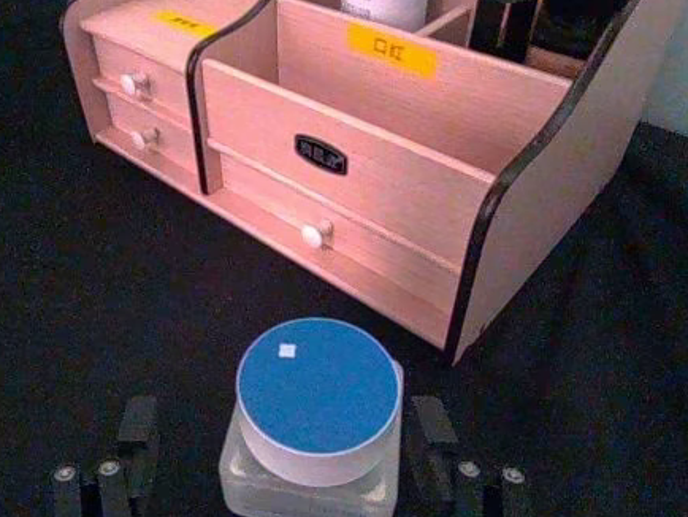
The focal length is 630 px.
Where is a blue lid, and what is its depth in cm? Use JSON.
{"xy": [316, 381], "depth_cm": 20.3}
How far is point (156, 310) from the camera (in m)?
0.31
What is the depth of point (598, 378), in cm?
26.1
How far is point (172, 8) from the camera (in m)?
0.38
